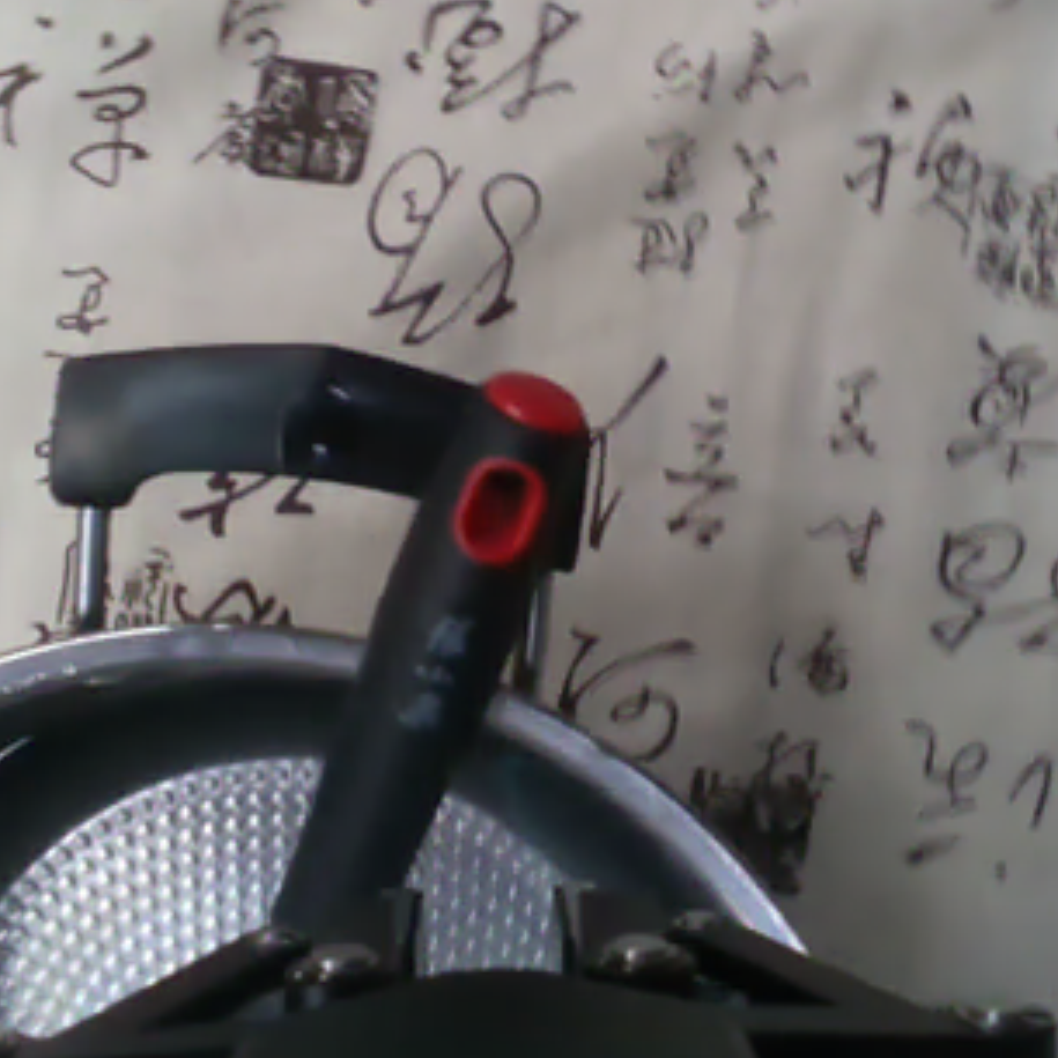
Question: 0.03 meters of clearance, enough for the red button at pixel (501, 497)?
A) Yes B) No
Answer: A

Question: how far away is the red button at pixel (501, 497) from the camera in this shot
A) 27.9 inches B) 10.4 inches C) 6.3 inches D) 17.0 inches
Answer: B

